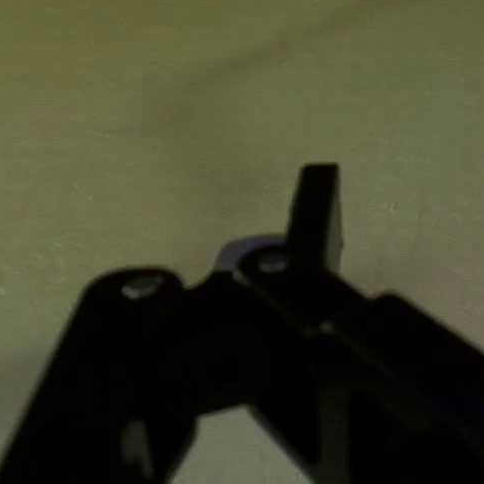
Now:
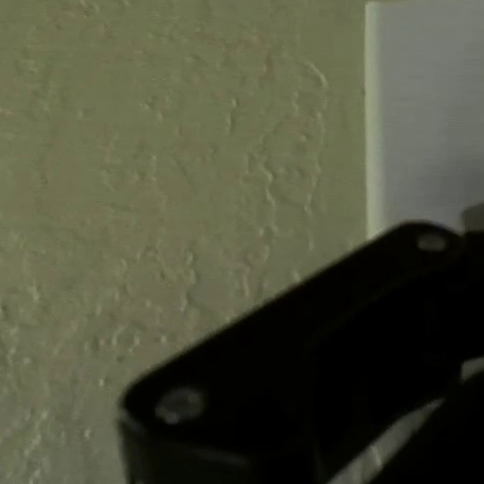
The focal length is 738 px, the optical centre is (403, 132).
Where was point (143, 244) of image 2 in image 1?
out of view
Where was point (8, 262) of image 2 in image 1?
out of view
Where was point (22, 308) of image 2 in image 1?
out of view
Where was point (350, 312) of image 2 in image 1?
on the gripper
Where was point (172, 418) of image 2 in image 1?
on the gripper
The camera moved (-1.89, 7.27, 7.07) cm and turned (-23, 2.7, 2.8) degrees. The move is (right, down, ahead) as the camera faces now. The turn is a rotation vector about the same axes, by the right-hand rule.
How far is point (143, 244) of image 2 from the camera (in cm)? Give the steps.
Same point in image 1: out of view, so can't triangulate
Depth by eye ≈ 19.3 cm
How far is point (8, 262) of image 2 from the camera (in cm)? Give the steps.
Same point in image 1: out of view, so can't triangulate
Depth by eye ≈ 19.4 cm
